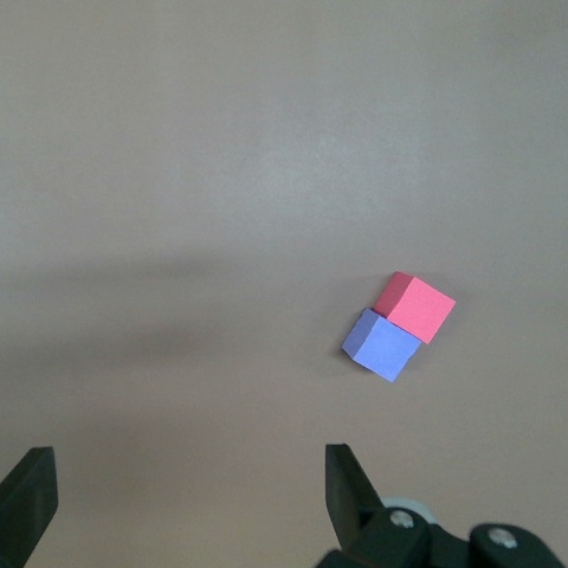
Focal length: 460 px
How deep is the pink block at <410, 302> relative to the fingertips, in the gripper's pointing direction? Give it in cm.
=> 37.0cm.
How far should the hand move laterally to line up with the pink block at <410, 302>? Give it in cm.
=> Right: 23.4cm.
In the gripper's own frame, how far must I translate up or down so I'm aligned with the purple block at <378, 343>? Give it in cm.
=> Down: 5.2cm.
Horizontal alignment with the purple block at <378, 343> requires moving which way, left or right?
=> Right.
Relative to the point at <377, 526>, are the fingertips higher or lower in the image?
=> Higher.
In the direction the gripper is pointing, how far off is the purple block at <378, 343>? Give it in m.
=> 0.370m.
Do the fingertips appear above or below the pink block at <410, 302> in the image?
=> Below.
